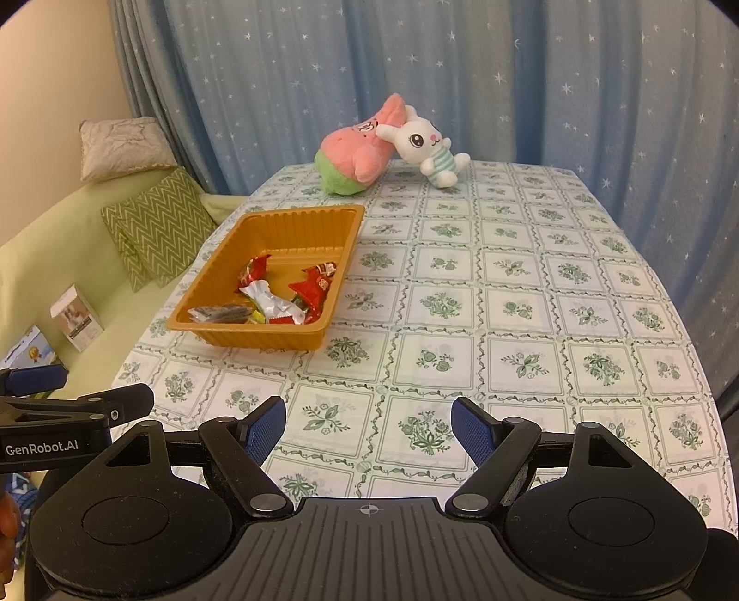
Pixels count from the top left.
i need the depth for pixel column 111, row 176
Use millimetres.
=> 1013 mm
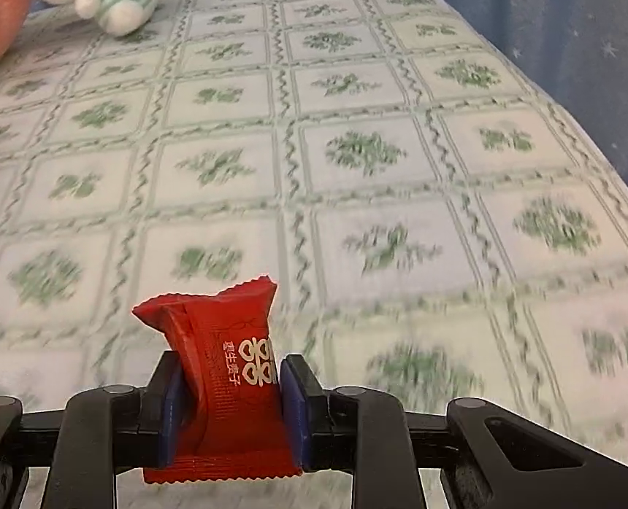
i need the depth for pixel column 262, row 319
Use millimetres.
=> 143 mm
